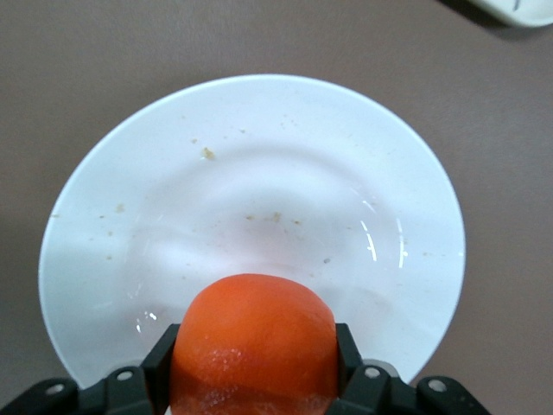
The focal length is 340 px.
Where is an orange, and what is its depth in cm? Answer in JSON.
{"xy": [253, 341], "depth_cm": 11.6}
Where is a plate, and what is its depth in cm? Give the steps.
Position in the image: (130, 199)
Edges: (45, 233), (462, 226)
Span in the image = √((462 - 45)² + (233 - 226)²) = 417 px
Physical span ≈ 20.9 cm
Depth = focal length × physical span / span in the image = 340 × 20.9 / 417 = 17.0 cm
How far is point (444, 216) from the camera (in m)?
0.177
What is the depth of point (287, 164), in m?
0.178
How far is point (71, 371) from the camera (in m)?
0.172
